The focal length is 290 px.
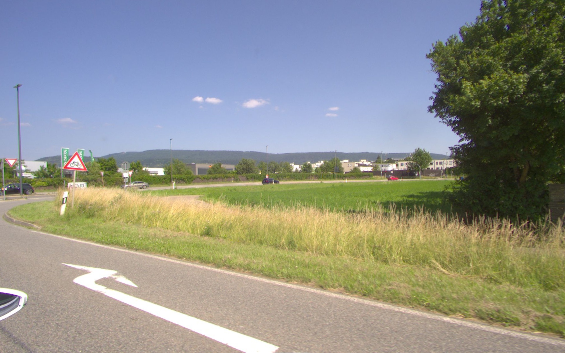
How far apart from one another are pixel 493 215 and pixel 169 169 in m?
65.5

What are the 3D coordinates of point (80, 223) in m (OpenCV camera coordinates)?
(-7.11, 1.40, 10.14)

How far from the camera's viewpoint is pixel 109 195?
540 inches

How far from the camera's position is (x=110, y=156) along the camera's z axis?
260ft

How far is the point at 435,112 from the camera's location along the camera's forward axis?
1125cm

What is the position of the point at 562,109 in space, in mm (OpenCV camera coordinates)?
(7205, -1792, 7454)

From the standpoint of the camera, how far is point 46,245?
7.15 metres

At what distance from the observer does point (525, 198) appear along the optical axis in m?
10.5

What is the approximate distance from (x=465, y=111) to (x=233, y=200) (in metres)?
15.9

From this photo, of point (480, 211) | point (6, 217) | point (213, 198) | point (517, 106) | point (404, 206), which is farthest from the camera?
point (213, 198)

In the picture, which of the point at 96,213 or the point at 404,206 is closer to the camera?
the point at 96,213

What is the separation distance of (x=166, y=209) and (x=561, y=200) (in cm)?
1440

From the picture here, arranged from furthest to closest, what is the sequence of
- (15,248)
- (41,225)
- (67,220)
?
(67,220) → (41,225) → (15,248)

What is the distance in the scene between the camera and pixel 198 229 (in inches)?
356

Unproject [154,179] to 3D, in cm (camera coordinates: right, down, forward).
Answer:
(-2804, -41, 6328)

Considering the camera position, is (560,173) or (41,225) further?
(41,225)

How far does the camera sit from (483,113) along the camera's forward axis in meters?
9.14

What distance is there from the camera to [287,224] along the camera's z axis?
940 cm

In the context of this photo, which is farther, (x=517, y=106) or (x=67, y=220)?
(x=67, y=220)

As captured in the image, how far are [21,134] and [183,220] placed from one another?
3724cm

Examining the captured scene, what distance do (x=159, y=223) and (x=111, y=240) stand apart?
2.45m

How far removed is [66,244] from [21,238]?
207 cm

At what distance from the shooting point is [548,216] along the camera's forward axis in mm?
10306
